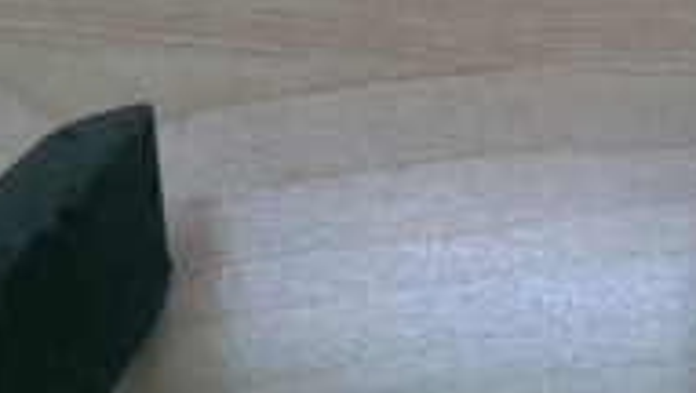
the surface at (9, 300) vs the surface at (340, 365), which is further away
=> the surface at (340, 365)
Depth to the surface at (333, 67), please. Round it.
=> approximately 12 centimetres
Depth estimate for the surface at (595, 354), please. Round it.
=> approximately 10 centimetres
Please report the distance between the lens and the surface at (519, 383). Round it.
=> approximately 10 centimetres
